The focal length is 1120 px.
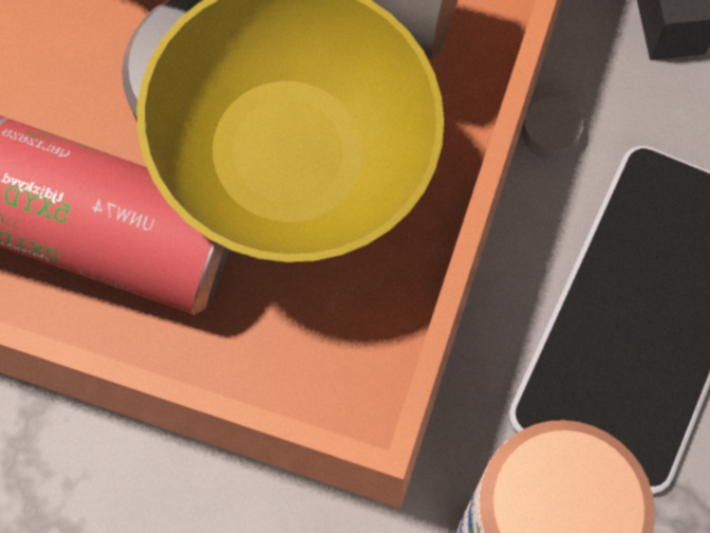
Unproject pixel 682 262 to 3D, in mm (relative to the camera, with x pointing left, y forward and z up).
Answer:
(-144, 497, 2)

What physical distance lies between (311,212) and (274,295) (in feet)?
0.17

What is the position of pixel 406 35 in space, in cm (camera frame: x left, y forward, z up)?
(-2.1, 45.5, 9.4)

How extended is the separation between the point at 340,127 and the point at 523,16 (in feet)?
0.41

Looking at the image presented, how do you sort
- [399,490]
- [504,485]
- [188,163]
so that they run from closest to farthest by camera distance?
[504,485] → [399,490] → [188,163]

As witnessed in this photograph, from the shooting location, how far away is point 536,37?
462 millimetres

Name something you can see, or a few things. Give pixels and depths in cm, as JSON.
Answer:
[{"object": "can", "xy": [57, 205], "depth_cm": 45.2}, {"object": "phone", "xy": [648, 308], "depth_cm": 49.1}, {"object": "bowl", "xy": [290, 124], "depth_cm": 48.1}]

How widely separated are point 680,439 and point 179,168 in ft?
0.78

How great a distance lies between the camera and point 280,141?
47.9 centimetres

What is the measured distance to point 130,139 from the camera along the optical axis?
1.744ft

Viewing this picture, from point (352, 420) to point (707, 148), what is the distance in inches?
8.24

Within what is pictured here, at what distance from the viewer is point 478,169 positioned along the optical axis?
0.52 m

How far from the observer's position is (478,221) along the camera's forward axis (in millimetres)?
435

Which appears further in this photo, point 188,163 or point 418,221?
point 418,221

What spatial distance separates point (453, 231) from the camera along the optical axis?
0.51 metres

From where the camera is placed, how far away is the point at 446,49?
54.4 centimetres

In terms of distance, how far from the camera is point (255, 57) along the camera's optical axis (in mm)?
479

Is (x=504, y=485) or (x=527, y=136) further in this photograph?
(x=527, y=136)
